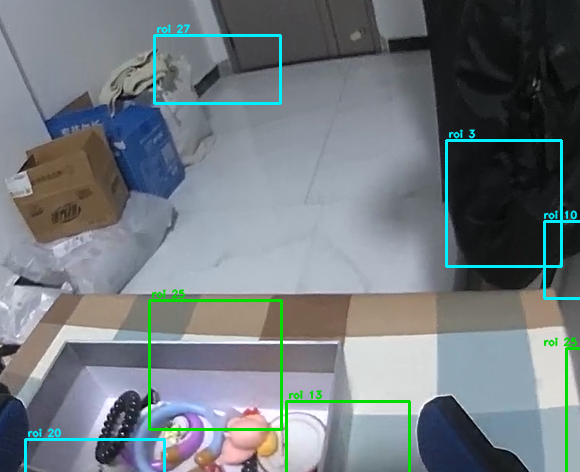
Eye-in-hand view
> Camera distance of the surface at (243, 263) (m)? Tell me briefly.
1.132 metres.
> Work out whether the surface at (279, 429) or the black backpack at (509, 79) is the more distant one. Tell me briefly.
The black backpack at (509, 79) is deeper.
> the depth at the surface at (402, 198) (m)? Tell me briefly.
Roughly 1.214 metres from the viewpoint.
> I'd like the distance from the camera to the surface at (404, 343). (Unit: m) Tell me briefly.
Looks like 0.302 metres.
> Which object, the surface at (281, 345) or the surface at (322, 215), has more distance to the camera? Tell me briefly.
the surface at (322, 215)
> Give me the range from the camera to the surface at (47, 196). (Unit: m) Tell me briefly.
1.092 metres from the camera.
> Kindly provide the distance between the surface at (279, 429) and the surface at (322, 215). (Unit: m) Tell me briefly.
Just about 0.991 metres.
